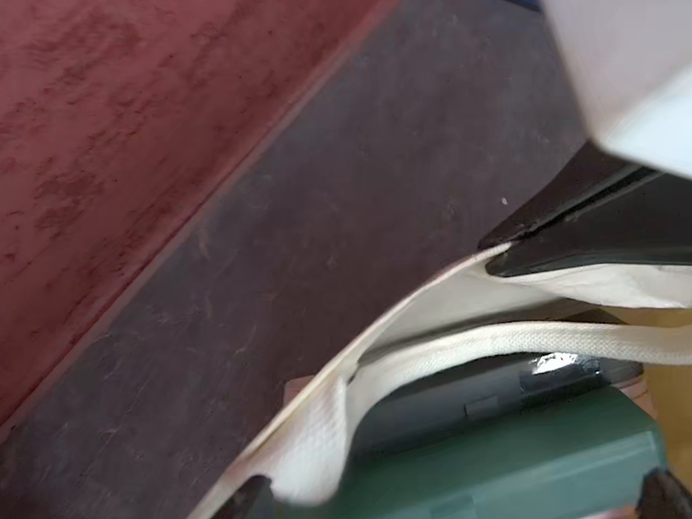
range offset pixel x=61, y=147 behind pixel x=523, y=452: 0.280 m.
distance from pixel x=306, y=165 to pixel x=61, y=147: 0.224 m.
pixel x=294, y=474 or pixel x=185, y=205 in front: Pixel x=294, y=474.
